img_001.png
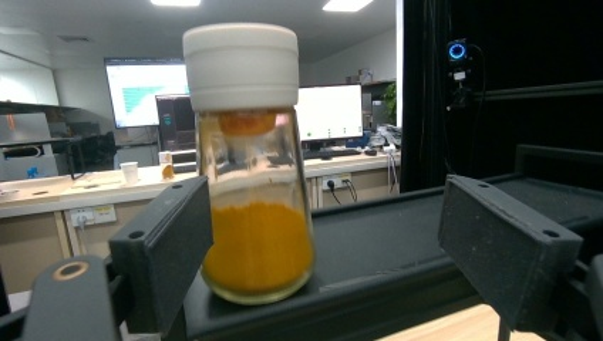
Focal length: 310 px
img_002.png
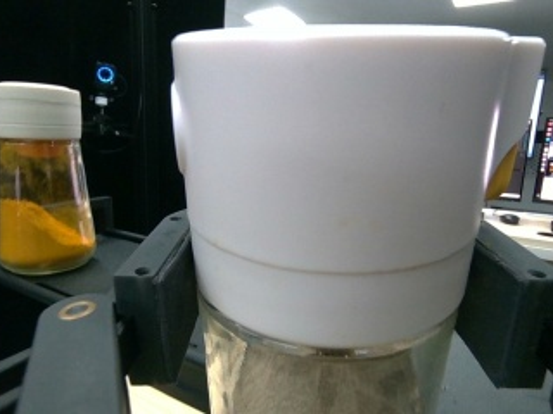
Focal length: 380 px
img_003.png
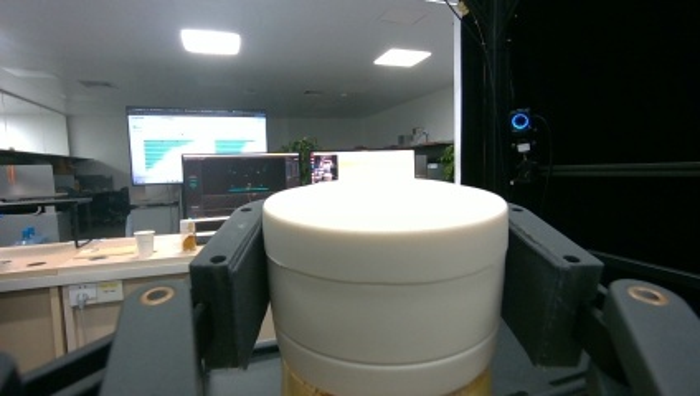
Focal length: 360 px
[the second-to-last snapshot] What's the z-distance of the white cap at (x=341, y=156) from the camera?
approximately 56 millimeters
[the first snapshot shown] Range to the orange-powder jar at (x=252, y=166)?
approximately 135 millimeters
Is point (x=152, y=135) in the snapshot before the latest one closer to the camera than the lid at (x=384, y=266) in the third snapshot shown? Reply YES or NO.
NO
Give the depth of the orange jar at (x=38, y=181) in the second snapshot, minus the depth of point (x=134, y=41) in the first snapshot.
-4531 millimeters
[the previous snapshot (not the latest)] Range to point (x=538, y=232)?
approximately 1308 millimeters
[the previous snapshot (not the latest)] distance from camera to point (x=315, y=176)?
approximately 58 millimeters
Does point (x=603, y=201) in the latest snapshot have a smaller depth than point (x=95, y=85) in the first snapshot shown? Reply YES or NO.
YES
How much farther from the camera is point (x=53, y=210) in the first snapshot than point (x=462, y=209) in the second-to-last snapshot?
1123 millimeters
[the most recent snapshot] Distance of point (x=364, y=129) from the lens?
approximately 6373 millimeters
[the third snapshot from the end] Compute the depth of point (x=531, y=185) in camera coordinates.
approximately 297 millimeters
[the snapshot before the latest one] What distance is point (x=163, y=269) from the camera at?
approximately 78 millimeters
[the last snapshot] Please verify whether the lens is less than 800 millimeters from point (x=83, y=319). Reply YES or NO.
NO
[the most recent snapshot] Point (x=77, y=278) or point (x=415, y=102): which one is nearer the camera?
point (x=77, y=278)
